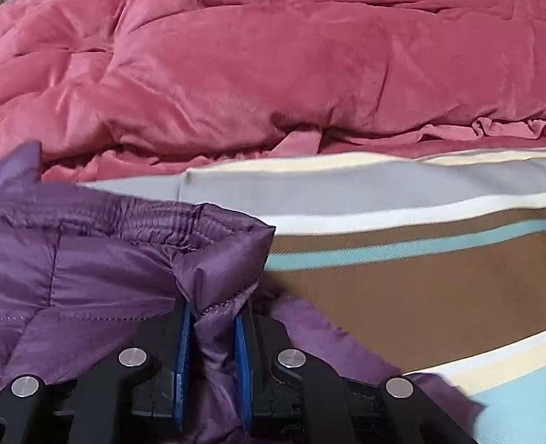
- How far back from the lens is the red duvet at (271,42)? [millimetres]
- Approximately 306 mm.
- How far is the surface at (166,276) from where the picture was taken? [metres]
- Somewhere near 0.122 m.
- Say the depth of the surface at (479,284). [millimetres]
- The depth is 137 mm.
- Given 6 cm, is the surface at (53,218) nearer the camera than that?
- No.
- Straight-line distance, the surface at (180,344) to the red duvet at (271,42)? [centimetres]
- That's roughly 30.3 cm.
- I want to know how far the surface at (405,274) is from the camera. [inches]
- The camera is 5.6 in from the surface at (405,274).
